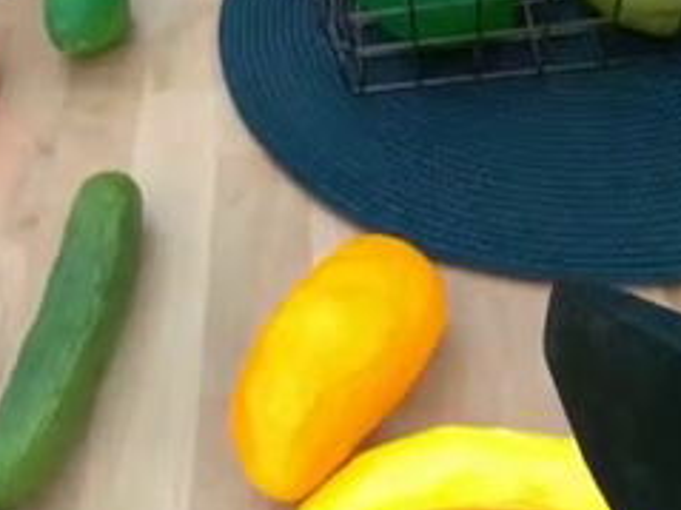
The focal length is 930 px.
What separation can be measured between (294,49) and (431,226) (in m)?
0.14

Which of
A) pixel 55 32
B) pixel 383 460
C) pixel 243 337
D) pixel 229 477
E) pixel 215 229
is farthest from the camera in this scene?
pixel 55 32

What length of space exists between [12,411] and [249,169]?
168 millimetres

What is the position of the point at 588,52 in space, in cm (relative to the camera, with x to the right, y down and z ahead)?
(11.7, -9.9, 47.0)

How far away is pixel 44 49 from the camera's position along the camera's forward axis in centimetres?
53.2

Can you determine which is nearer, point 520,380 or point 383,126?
point 520,380

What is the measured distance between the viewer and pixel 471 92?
1.525 feet

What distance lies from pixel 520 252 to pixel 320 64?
151mm

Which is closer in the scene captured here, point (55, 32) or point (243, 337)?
point (243, 337)

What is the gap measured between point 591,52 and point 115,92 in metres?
0.25

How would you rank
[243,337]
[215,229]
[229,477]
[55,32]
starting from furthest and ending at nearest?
1. [55,32]
2. [215,229]
3. [243,337]
4. [229,477]

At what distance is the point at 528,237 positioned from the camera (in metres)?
0.41

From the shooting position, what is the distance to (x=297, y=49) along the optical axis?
1.625ft

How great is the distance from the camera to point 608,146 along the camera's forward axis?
0.44 metres

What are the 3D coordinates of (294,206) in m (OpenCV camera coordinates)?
(-0.023, -0.023, 0.442)

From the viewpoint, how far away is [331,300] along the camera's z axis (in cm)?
35.3

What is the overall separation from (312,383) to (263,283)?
0.09 m

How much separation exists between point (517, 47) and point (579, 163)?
0.08m

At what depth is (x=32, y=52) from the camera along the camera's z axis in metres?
0.53

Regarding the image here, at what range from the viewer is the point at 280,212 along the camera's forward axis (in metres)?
0.44

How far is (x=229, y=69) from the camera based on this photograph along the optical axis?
1.620 ft

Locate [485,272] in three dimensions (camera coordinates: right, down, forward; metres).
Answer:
(0.059, 0.006, 0.410)

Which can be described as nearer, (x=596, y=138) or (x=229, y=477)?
(x=229, y=477)
